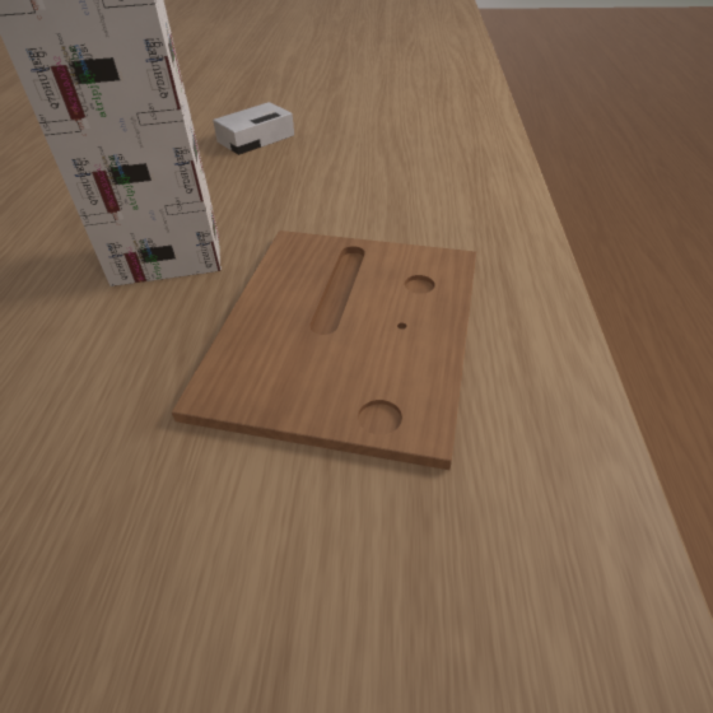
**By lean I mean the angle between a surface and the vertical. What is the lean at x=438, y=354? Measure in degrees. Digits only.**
90

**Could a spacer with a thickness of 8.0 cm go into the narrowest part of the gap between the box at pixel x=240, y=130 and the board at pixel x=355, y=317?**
Yep

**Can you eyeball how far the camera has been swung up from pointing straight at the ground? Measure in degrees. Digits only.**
45

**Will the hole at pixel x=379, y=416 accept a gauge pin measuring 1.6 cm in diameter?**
Yep

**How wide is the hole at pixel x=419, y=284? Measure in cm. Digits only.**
2.2

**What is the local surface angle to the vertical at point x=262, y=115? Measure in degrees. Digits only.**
89

